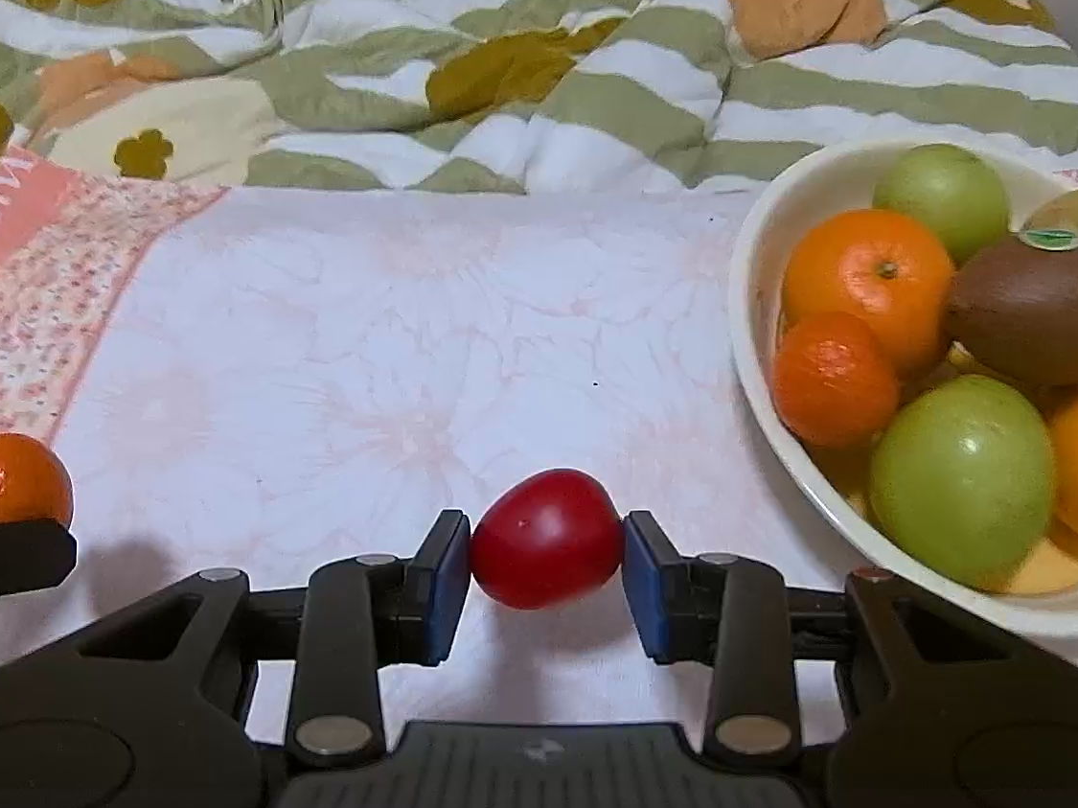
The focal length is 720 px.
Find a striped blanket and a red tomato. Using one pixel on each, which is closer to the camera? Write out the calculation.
Striped blanket: at (447, 34), depth ≈ 70.2 cm
Red tomato: at (549, 541), depth ≈ 13.3 cm
Depths: 13.3 < 70.2
Answer: red tomato
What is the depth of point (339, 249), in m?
0.28
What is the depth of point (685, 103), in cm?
58.8
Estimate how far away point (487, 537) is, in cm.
13.9
